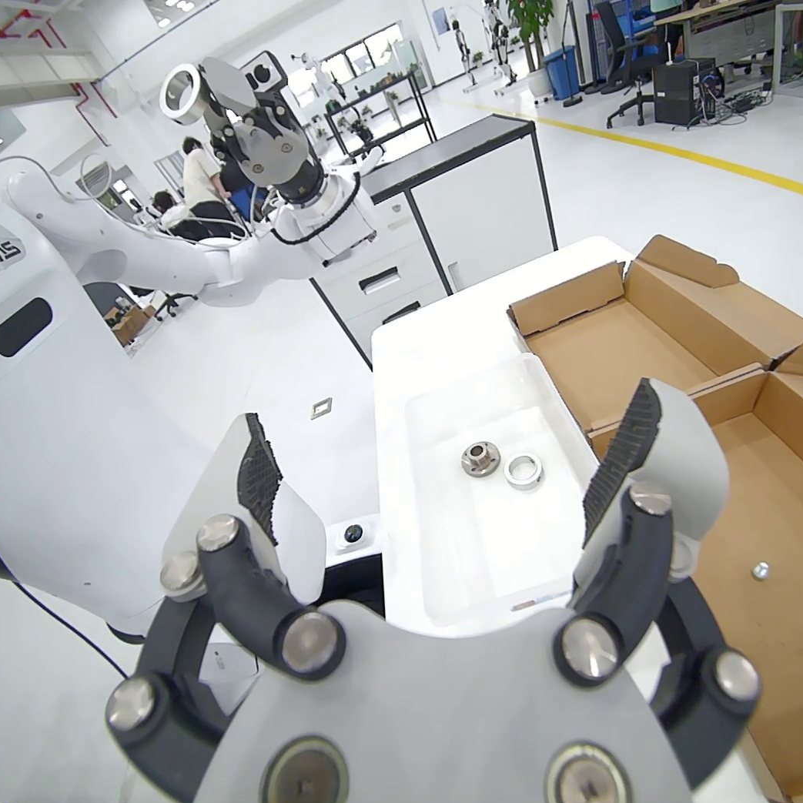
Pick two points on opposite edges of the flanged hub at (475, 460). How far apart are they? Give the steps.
Actual span ≈ 5.4 cm
Endpoints: (462, 463), (499, 455)
Span in pixels = √((499 - 462)² + (463 - 455)²) = 38 px
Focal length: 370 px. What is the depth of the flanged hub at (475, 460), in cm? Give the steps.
Depth = focal length × actual span / span in pixels = 370 × 5.4 / 38 = 52.6 cm
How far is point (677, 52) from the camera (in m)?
3.03
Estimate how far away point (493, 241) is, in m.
1.11
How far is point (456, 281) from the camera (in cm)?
117.3
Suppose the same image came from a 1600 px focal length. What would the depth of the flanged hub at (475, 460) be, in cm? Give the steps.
Depth = focal length × actual span / span in pixels = 1600 × 5.4 / 38 = 227.4 cm
